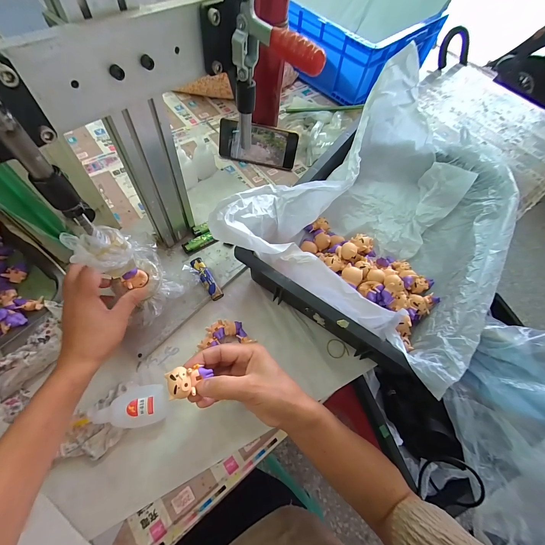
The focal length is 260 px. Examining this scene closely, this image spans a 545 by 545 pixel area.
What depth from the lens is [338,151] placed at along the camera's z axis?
1.593ft

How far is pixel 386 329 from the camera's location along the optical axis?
1.199ft

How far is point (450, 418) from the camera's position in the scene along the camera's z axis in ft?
1.652

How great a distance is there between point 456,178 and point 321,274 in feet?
1.163

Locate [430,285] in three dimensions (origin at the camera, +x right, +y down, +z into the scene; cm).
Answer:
(27.4, 2.3, 45.6)

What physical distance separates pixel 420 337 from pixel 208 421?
321mm

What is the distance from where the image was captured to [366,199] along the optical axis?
1.697ft

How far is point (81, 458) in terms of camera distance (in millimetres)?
313

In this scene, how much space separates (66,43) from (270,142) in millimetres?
404

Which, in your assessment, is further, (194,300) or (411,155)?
(411,155)

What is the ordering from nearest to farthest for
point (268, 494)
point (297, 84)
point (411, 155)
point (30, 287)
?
point (30, 287), point (268, 494), point (411, 155), point (297, 84)

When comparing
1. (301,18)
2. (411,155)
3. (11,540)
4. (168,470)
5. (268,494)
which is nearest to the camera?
(11,540)

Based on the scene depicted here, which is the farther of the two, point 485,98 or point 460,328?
point 485,98

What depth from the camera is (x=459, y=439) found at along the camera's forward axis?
0.483m

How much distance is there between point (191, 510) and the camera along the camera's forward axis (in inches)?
12.11

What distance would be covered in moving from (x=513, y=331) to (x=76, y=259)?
766mm

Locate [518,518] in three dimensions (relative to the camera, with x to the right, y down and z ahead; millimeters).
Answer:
(404, 405, 432)

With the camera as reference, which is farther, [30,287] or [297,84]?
[297,84]

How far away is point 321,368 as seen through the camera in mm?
391

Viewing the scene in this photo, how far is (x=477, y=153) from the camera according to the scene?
0.499 metres

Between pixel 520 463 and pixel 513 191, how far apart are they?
0.467 m

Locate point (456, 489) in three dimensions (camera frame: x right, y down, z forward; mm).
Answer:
(335, 396, 479)

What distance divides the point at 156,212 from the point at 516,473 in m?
0.746
